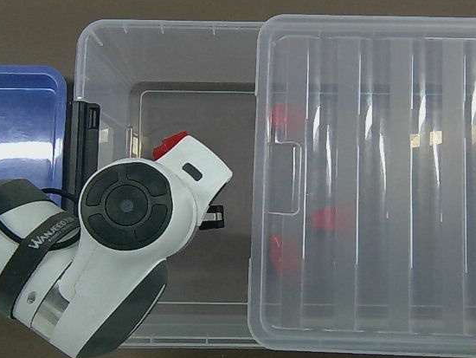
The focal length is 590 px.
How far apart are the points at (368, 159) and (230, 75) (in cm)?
25.3
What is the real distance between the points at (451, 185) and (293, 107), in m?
0.203
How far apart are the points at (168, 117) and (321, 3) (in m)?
0.287
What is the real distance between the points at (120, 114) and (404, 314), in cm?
49.1
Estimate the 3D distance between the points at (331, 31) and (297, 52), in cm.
4.8
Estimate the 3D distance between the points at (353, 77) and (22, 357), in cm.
59.0
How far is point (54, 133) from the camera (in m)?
0.849
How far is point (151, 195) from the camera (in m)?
0.445
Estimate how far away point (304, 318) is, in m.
0.659
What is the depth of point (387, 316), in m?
0.659
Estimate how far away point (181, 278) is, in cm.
84.2
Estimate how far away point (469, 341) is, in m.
0.657
